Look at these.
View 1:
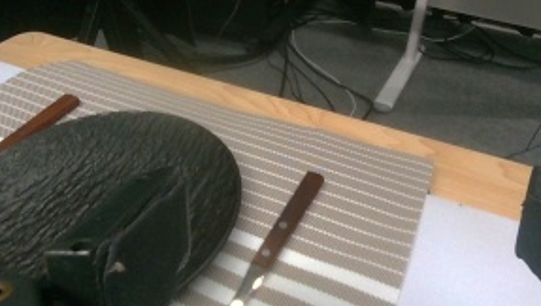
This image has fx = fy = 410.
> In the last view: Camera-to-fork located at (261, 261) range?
28.3 cm
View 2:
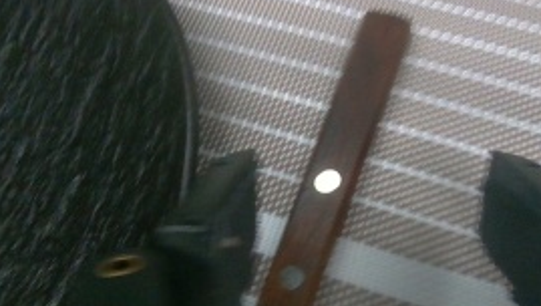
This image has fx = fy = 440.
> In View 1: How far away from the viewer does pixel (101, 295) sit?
6.4 cm
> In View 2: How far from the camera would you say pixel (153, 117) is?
12.1 cm
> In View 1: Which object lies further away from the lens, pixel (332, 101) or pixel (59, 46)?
pixel (332, 101)
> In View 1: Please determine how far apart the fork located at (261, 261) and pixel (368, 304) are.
7.8 cm
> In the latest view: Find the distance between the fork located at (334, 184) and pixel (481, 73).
6.3 cm
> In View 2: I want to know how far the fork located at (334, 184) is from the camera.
11.7 cm
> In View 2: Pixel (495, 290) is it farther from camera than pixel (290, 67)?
no
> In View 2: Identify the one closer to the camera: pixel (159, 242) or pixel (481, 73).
pixel (159, 242)
